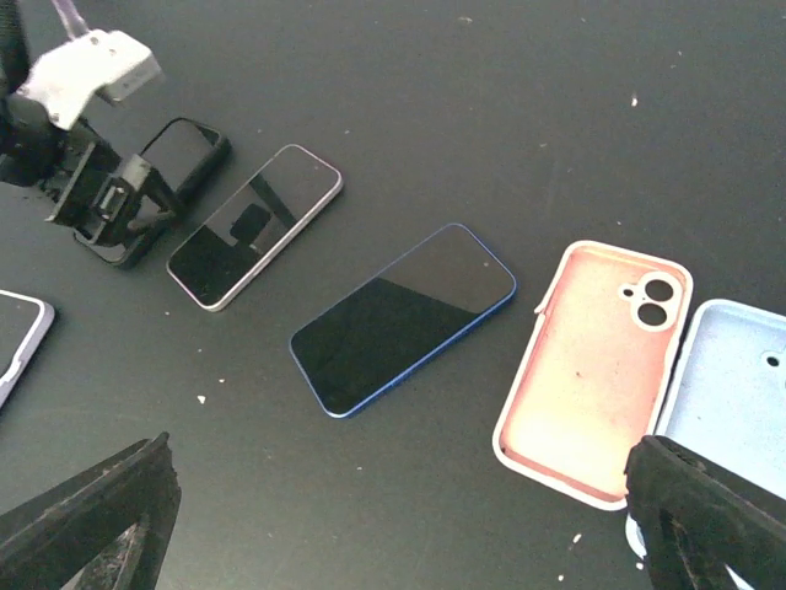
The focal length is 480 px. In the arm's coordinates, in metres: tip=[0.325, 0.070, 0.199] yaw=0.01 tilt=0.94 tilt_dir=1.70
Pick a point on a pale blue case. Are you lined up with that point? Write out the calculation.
Pale blue case: pixel (725, 411)
Where the gripper would land if lowered straight down: (459, 516)
Error right in the picture ≈ 0.145 m
Error up in the picture ≈ 0.050 m
Picture right, in the arm's axes = (cos(yaw), sin(yaw)) = (cos(0.01), sin(0.01)) = (1.000, 0.010)
Picture up, in the arm's axes = (-sin(yaw), cos(yaw)) = (-0.010, 1.000)
Move = error right · picture right + error up · picture up = 0.145 · (1.000, 0.010) + 0.050 · (-0.010, 1.000) = (0.144, 0.051) m
Goal = tip + move = (0.325, 0.070) + (0.144, 0.051) = (0.469, 0.121) m
Distance to move = √(0.144² + 0.051²) = 0.153 m
Lined up (within 0.02 m)? 0.153 ≥ 0.02, so no
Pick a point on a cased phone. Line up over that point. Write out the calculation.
Cased phone: pixel (26, 316)
Where the gripper would land if lowered straight down: (459, 516)
Error right in the picture ≈ -0.331 m
Error up in the picture ≈ 0.145 m
Picture right, in the arm's axes = (cos(yaw), sin(yaw)) = (cos(0.01), sin(0.01)) = (1.000, 0.010)
Picture up, in the arm's axes = (-sin(yaw), cos(yaw)) = (-0.010, 1.000)
Move = error right · picture right + error up · picture up = -0.331 · (1.000, 0.010) + 0.145 · (-0.010, 1.000) = (-0.332, 0.142) m
Goal = tip + move = (0.325, 0.070) + (-0.332, 0.142) = (-0.007, 0.212) m
Distance to move = √((-0.332)² + 0.142²) = 0.361 m
Lined up before moving (within 0.02 m)? 0.361 ≥ 0.02, so no
